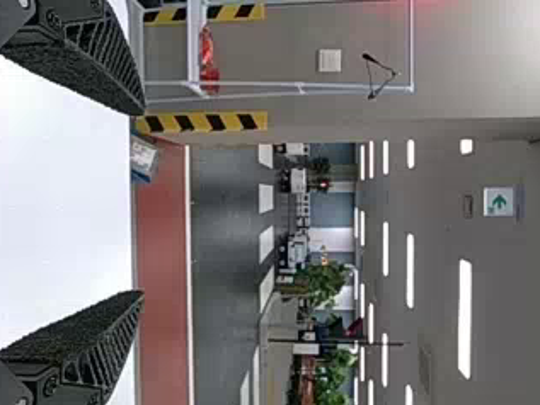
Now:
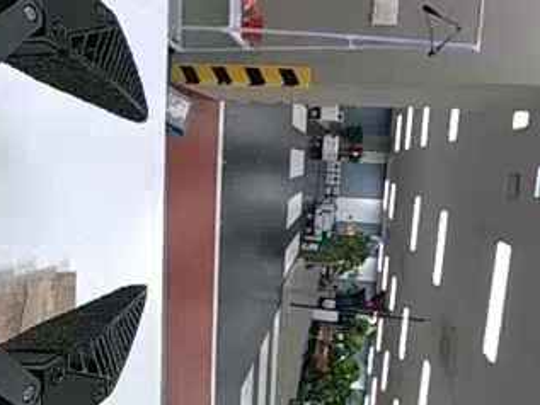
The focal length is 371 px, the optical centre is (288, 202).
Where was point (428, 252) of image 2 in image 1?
[399, 276]
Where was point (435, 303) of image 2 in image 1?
[410, 326]
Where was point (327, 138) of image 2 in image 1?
[295, 171]
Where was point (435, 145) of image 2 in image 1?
[396, 172]
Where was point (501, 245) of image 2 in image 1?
[463, 264]
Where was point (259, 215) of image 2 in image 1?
[231, 252]
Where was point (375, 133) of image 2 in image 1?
[341, 163]
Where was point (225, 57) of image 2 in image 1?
[188, 105]
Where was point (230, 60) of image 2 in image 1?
[193, 108]
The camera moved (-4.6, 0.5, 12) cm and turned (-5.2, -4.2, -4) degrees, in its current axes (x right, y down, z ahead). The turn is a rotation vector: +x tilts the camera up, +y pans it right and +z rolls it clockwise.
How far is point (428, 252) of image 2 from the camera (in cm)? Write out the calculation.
Match in image 1: (399, 276)
Lens distortion: small
Without the rotation = (399, 276) rotated by (5.2, 4.2, 4) degrees = (423, 251)
Parallax in x = 423 - 428 = -5 px, too small to triangulate
Depth ≈ 708.0 cm
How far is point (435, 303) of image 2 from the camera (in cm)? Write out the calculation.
Match in image 1: (410, 326)
Lens distortion: small
Without the rotation = (410, 326) rotated by (5.2, 4.2, 4) degrees = (429, 301)
Parallax in x = 429 - 435 = -6 px, too small to triangulate
Depth ≈ 632.7 cm
